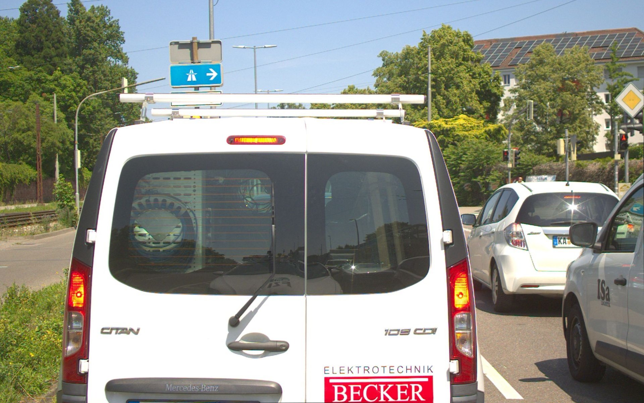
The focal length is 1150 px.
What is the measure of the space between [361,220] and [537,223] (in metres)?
8.28

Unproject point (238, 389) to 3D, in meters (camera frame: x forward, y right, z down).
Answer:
(4.37, -0.31, 0.72)

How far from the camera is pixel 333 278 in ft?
14.6

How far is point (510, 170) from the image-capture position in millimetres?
66540

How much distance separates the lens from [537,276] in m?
12.8

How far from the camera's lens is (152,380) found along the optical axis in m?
4.38

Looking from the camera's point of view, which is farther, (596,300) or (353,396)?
(596,300)

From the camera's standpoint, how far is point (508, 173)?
66.2 m

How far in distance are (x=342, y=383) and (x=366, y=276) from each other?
1036 millimetres

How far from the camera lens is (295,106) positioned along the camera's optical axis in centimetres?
468

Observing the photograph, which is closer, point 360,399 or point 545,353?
point 360,399

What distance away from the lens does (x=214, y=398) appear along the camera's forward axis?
14.4 ft

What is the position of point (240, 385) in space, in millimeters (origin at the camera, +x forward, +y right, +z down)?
(4360, -301, 708)

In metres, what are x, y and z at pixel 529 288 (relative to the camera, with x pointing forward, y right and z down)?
(12.83, 2.34, 1.01)

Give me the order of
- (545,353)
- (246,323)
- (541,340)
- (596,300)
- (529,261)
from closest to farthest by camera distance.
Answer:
(246,323) < (596,300) < (545,353) < (541,340) < (529,261)

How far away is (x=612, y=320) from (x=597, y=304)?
0.43 metres

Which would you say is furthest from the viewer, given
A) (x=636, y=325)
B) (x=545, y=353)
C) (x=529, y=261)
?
(x=529, y=261)

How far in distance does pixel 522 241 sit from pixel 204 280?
8.68 meters

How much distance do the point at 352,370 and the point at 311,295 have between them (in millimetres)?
328

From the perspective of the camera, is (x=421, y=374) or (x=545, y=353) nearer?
(x=421, y=374)

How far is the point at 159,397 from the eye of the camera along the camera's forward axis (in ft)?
14.2

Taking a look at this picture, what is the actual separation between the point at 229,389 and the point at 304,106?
117 centimetres

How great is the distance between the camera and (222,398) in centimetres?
437
